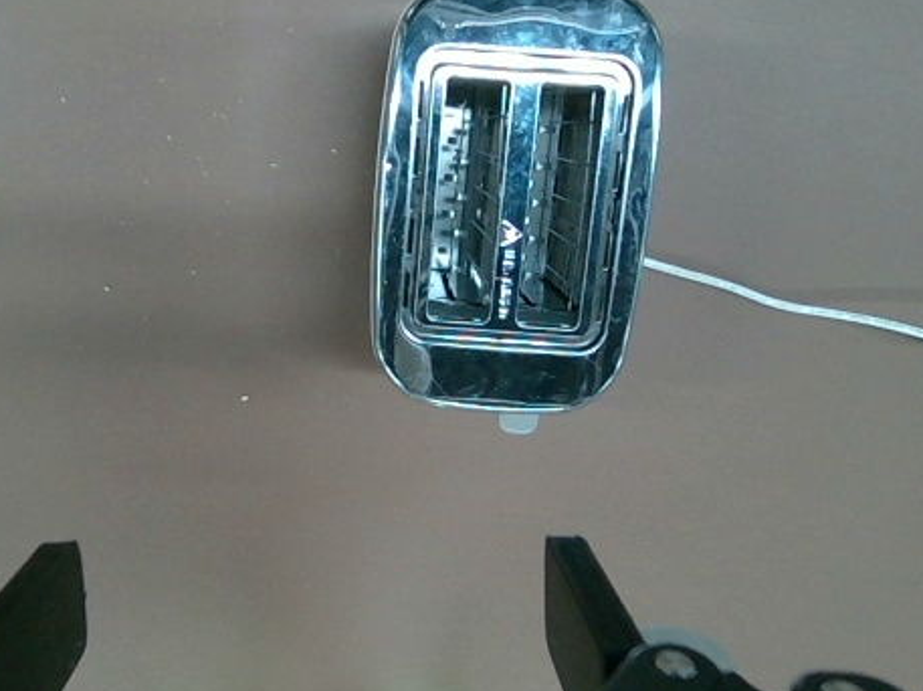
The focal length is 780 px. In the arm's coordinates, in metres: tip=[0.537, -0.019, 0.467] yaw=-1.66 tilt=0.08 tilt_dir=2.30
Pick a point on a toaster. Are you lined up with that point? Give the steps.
Toaster: pixel (518, 245)
Where the gripper would land: (369, 282)
Error right in the image ≈ 0.085 m
Error up in the image ≈ 0.023 m
Image right, in the arm's axes = (cos(yaw), sin(yaw)) = (cos(-1.66), sin(-1.66)) = (-0.089, -0.996)
Image up, in the arm's axes = (-sin(yaw), cos(yaw)) = (0.996, -0.089)
Move = error right × image right + error up × image up = 0.085 × (-0.089, -0.996) + 0.023 × (0.996, -0.089) = (0.015, -0.087) m
New position = tip + move = (0.537, -0.019) + (0.015, -0.087) = (0.552, -0.106) m
Length of the move = √(0.015² + (-0.087)²) = 0.088 m
Lined up (within 0.02 m)? 0.088 ≥ 0.02, so no
